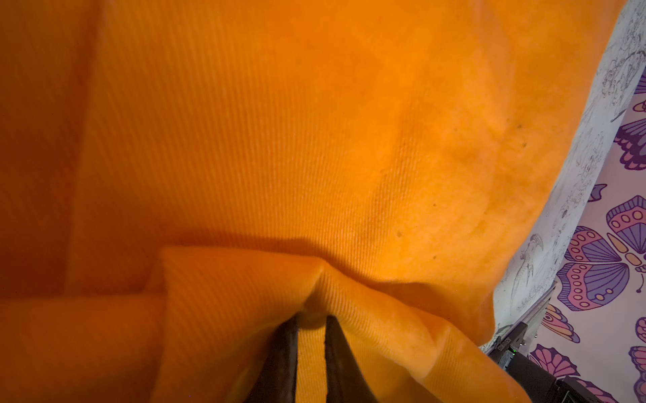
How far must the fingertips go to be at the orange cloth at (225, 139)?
approx 3.1 inches

